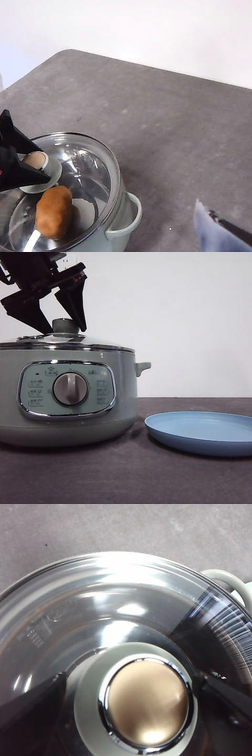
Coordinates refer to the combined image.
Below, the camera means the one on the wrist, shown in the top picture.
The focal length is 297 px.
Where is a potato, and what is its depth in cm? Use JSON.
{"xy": [54, 211], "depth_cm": 46.7}
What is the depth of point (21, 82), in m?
0.984
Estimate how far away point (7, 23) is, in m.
1.271
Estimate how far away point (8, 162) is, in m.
0.377
